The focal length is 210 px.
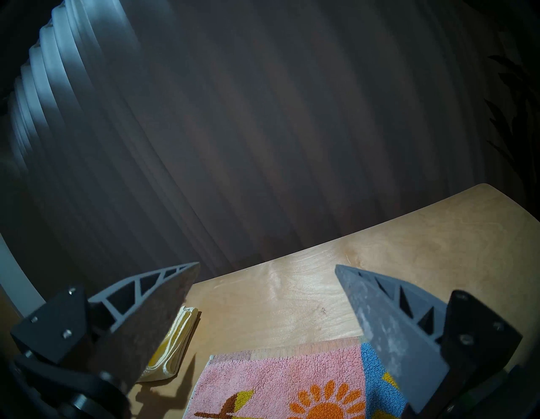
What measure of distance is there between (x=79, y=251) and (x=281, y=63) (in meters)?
2.186

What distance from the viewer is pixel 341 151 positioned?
86.8 cm

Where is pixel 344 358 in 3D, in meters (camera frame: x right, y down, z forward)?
(0.100, 0.192, 0.237)

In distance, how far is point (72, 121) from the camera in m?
1.075

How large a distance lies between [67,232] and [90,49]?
1533 mm

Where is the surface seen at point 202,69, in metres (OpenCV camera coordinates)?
(-0.281, -0.607, 0.829)

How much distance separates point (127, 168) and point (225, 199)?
0.623 metres

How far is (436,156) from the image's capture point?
0.784 metres

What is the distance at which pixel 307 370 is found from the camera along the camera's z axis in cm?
24.7

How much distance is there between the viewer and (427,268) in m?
0.293

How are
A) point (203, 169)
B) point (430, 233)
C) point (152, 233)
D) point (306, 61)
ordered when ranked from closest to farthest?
point (430, 233) < point (306, 61) < point (203, 169) < point (152, 233)

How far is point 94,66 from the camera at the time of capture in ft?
2.960

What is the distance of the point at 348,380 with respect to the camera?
8.32 inches

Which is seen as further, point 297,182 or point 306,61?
point 297,182

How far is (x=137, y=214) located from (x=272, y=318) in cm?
123.5

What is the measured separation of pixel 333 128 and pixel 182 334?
87.0 cm

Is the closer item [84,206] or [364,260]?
[364,260]

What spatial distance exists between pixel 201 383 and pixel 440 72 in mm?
1195

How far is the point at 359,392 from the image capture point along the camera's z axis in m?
0.192

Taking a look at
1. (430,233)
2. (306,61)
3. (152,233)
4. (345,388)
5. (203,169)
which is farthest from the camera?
(152,233)

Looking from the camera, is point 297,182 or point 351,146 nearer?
point 351,146

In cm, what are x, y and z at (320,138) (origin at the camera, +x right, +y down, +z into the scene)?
(22.8, -29.8, 86.4)

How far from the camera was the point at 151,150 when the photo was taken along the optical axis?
105.1 centimetres
